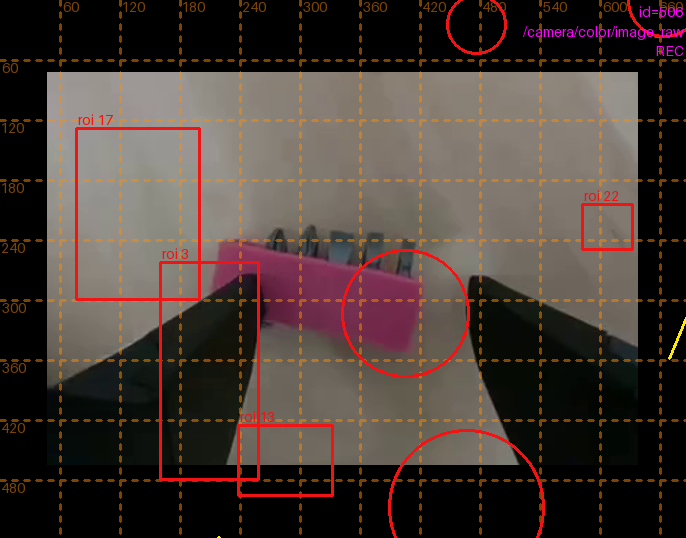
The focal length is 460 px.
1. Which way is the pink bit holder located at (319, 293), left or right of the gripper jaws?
left
